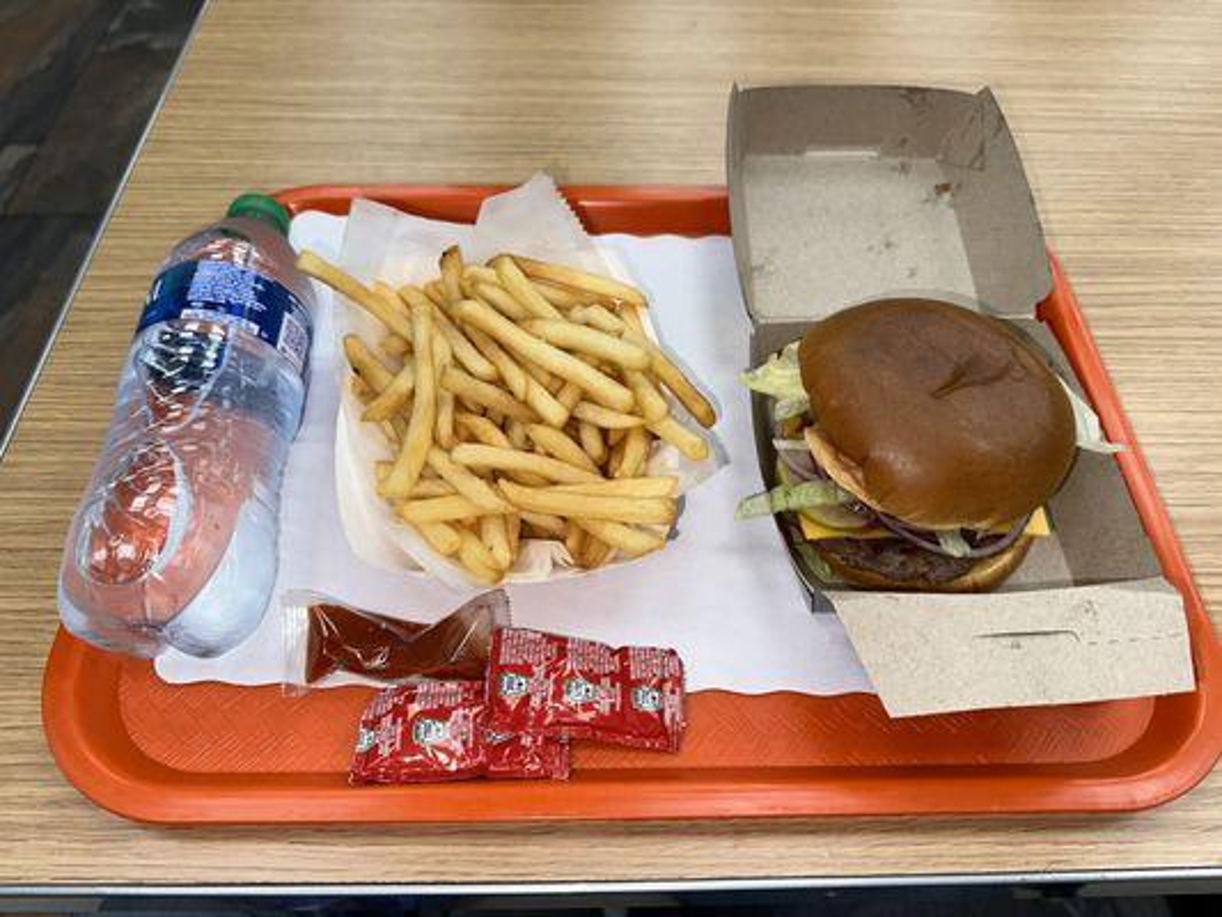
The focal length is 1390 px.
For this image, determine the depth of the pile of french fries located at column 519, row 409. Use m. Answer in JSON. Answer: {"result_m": 0.524}
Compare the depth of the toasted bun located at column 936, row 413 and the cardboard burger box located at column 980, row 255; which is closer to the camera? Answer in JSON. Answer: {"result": "toasted bun"}
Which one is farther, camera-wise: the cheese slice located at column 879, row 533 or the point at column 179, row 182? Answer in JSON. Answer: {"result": "point at column 179, row 182"}
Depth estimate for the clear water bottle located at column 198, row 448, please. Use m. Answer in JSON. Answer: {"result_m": 0.505}
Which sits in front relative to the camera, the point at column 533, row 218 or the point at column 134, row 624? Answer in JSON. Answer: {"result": "point at column 134, row 624"}
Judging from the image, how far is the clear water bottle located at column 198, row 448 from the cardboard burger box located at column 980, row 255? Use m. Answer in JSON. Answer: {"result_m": 0.330}
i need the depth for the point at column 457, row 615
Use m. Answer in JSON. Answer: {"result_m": 0.505}
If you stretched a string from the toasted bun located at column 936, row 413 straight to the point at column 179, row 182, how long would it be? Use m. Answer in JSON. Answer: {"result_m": 0.374}
